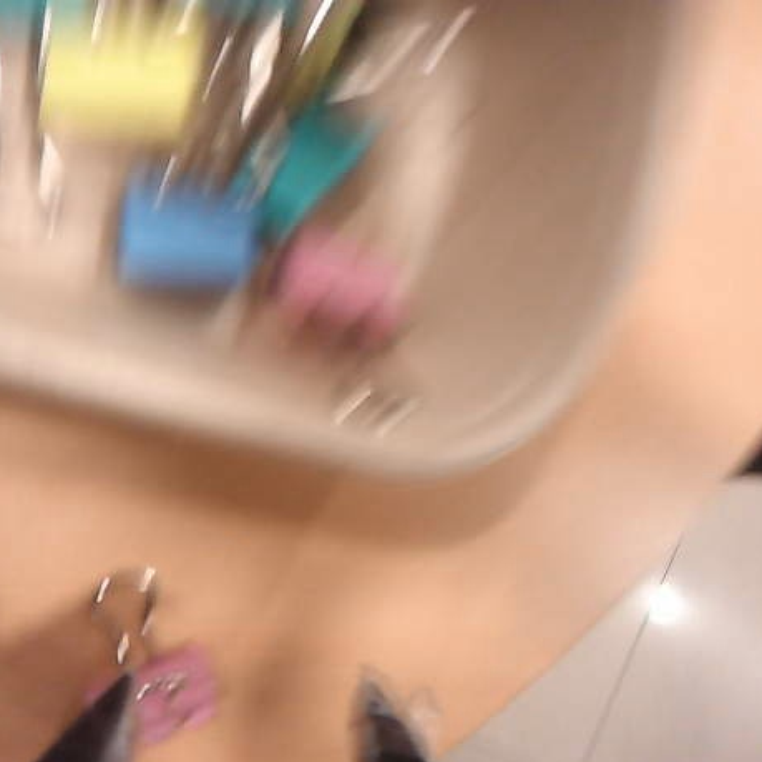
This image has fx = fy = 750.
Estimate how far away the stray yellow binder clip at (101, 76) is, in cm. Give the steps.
True size: about 2.5 cm
Opposite edges: (45, 72), (197, 83)
Size in the image = sqrt((197 - 45)^2 + (83 - 72)^2) = 152 px
Distance = focal length * true size / size in the image = 750 * 2.5 / 152 = 12.3 cm
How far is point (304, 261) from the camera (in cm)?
15.0
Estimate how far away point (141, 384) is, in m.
0.11
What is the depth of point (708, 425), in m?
0.22
